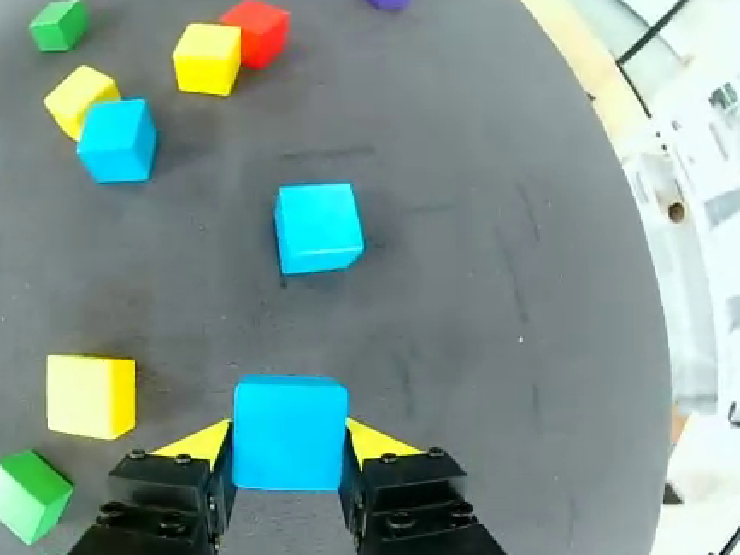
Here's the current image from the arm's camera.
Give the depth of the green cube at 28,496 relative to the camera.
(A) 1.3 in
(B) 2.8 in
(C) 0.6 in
(B)
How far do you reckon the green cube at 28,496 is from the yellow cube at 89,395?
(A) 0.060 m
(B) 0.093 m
(A)
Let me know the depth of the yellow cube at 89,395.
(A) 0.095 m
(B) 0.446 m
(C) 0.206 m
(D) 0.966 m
(A)
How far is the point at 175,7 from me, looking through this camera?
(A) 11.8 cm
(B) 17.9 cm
(B)
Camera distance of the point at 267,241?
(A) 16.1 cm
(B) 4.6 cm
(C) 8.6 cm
(A)
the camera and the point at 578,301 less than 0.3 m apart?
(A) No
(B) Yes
(B)
